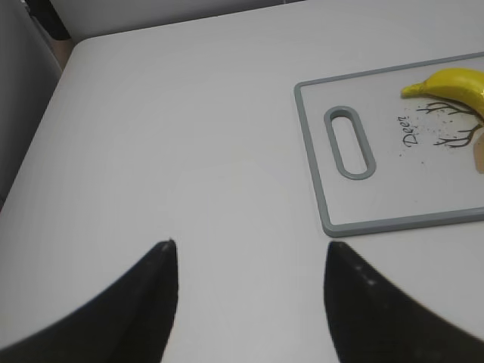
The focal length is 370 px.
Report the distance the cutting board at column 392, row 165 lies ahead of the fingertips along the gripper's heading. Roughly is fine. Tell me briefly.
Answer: I'd say 11 in.
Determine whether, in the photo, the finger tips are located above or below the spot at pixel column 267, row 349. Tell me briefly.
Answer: In the photo, the finger tips are above the spot at pixel column 267, row 349.
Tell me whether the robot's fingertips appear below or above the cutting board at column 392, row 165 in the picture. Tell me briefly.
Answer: In the picture, the robot's fingertips are below the cutting board at column 392, row 165.
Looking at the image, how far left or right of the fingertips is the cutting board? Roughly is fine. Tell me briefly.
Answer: It's 6 in to the right.
